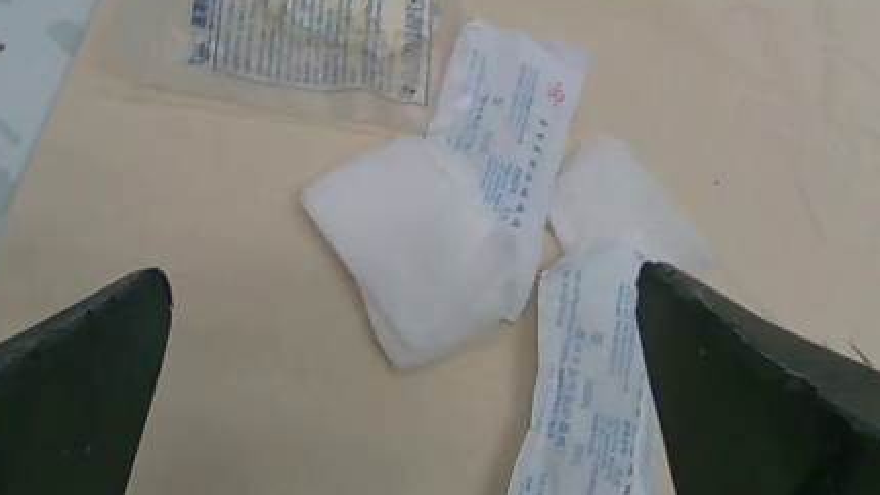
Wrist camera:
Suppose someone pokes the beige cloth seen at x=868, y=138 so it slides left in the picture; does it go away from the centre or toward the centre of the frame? toward the centre
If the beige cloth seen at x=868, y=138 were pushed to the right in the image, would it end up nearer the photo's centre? no
